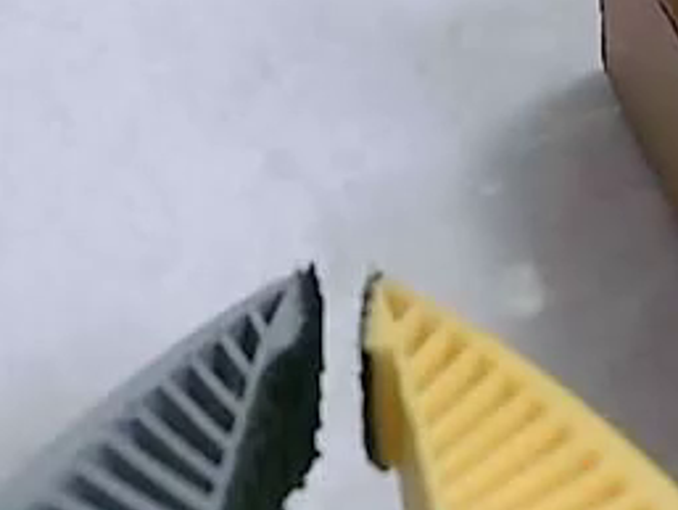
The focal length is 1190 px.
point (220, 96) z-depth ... 0.25 meters.
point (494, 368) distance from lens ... 0.12 meters.
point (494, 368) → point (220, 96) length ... 0.14 meters.
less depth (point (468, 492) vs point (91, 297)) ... Point (468, 492).
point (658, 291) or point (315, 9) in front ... Point (658, 291).
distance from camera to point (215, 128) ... 0.24 meters.
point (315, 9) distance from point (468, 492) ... 0.17 meters.
